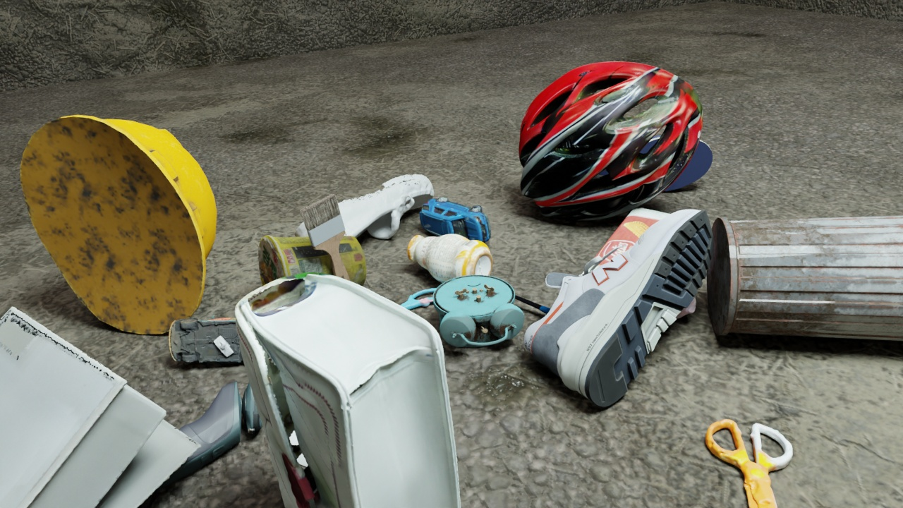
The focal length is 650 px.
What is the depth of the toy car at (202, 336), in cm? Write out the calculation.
Edges: (169, 341), (239, 341)
Actual size across the view: about 7.6 cm
Apparent size = 239 - 169 = 70 px
Distance = focal length * actual size / apparent size = 650 * 7.6 / 70 = 70.6 cm
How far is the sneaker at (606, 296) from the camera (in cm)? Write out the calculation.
Edges: (704, 211), (562, 382)
Actual size across the view: about 22.5 cm
Apparent size = sqrt((704 - 562)^2 + (382 - 211)^2) = 222 px
Distance = focal length * actual size / apparent size = 650 * 22.5 / 222 = 65.9 cm
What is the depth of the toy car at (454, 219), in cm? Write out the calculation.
Edges: (419, 213), (489, 223)
Actual size across the view: about 9.9 cm
Apparent size = sqrt((489 - 419)^2 + (223 - 213)^2) = 71 px
Distance = focal length * actual size / apparent size = 650 * 9.9 / 71 = 90.6 cm
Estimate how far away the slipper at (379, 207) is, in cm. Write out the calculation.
Edges: (344, 229), (433, 189)
Actual size across the view: about 13.9 cm
Apparent size = sqrt((433 - 344)^2 + (229 - 189)^2) = 98 px
Distance = focal length * actual size / apparent size = 650 * 13.9 / 98 = 92.2 cm
